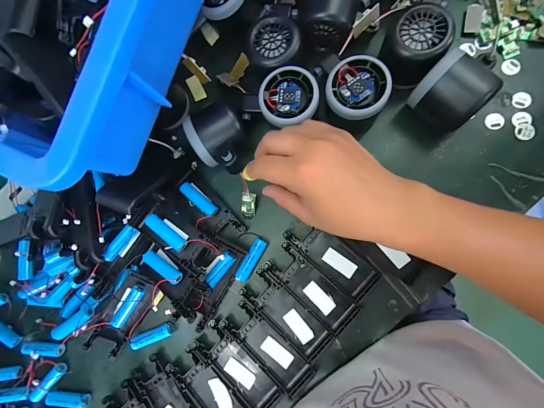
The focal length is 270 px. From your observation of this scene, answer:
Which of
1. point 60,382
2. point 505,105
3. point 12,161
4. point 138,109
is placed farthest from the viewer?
point 60,382

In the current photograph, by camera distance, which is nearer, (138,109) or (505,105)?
(138,109)

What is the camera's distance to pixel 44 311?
335mm

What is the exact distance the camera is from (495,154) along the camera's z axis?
10.37 inches

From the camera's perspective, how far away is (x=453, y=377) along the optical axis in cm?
20.3

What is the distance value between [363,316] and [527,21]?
33.8 cm

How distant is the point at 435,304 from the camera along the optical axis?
0.357m

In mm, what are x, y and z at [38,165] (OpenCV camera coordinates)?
(-131, -21, 148)

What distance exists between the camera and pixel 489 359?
0.224 m

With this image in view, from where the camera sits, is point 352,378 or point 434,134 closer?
point 352,378

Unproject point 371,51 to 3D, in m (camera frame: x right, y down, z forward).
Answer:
(0.109, -0.168, 0.291)

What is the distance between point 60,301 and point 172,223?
173mm

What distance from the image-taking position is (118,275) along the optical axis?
0.300 metres

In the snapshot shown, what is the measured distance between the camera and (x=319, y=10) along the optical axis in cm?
26.3

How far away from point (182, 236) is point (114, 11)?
0.196m

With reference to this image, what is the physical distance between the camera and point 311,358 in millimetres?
268

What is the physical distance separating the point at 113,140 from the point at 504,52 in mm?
372

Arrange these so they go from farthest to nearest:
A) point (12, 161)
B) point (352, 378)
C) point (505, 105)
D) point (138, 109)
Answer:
point (505, 105) → point (352, 378) → point (138, 109) → point (12, 161)

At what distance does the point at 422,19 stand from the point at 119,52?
251mm

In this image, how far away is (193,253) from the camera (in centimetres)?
28.0

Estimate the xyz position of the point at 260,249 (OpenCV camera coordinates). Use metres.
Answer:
(-0.013, 0.049, 0.286)

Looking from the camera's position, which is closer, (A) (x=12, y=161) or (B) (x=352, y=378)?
(A) (x=12, y=161)

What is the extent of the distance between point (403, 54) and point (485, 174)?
0.143 meters
